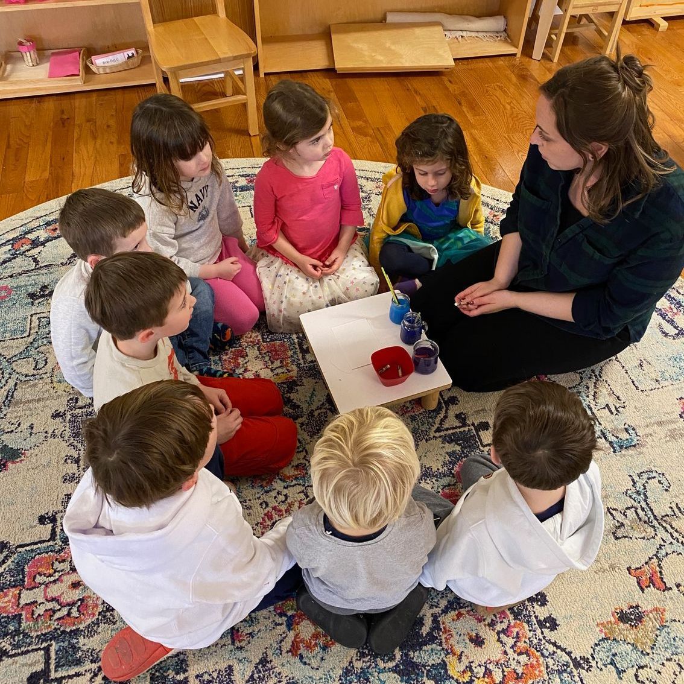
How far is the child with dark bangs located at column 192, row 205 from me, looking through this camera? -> 2.27 m
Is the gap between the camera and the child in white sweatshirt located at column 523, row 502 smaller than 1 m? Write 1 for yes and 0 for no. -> 0
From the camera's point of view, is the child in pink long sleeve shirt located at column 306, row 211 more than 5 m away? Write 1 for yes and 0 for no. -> 0
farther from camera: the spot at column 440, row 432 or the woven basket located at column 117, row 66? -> The woven basket located at column 117, row 66
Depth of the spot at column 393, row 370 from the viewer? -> 2.05 m
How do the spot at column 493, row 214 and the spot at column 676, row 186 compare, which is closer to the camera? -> The spot at column 676, row 186
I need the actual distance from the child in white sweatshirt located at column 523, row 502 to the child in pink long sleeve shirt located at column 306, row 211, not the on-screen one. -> 1.05 m
